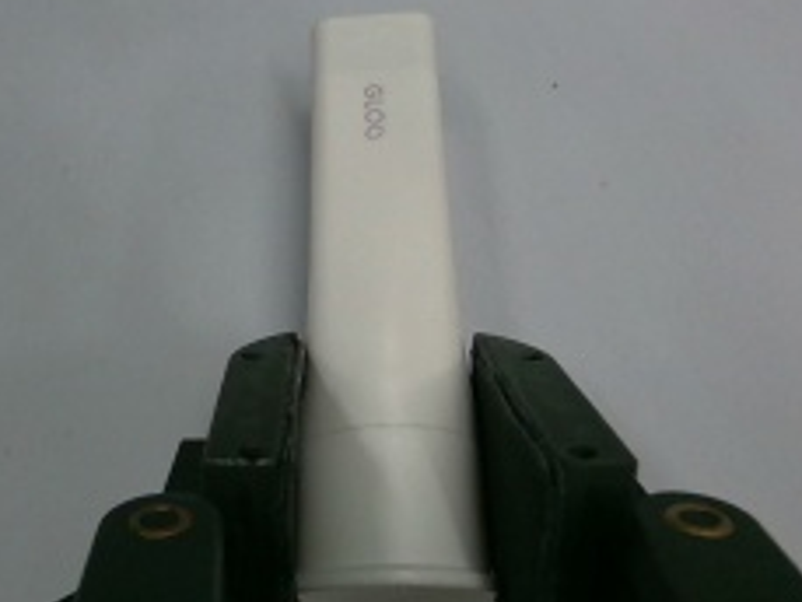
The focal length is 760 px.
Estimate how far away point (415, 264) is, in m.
0.086
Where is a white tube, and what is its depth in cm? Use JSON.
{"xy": [390, 523], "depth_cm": 7.2}
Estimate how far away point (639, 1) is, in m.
0.154
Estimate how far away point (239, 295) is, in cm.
12.3
